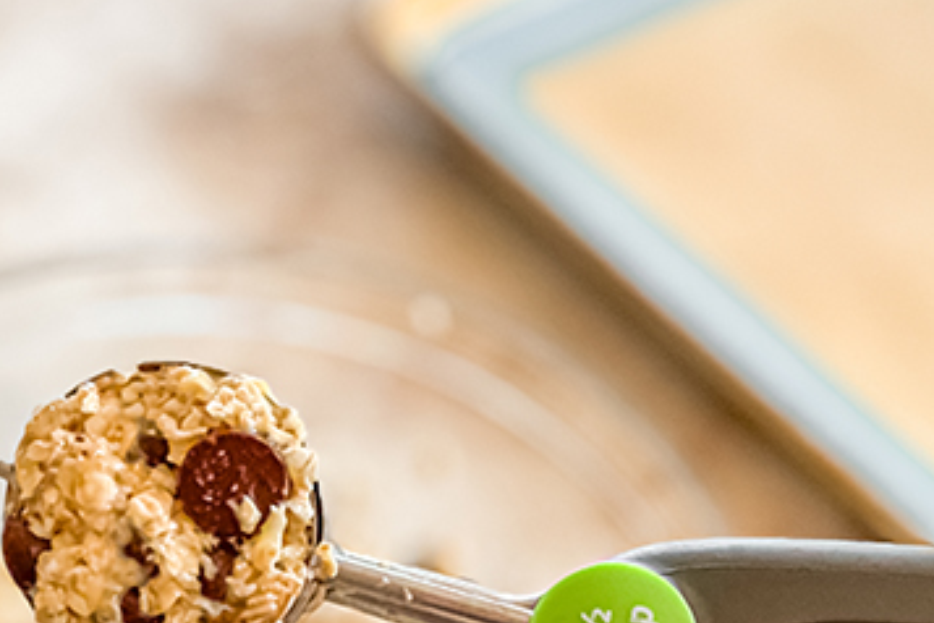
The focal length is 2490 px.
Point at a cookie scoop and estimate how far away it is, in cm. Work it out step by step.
Location: (163, 519)
Endpoints: (1, 548), (315, 490)
Size in the image = sqrt((315 - 1)^2 + (548 - 490)^2) = 319 px
Actual size ≈ 4.4 cm
Distance from the camera = focal length * actual size / size in the image = 2490 * 4.4 / 319 = 34.3 cm
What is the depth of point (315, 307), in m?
0.47
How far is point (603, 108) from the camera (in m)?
0.50
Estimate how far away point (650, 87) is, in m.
0.50
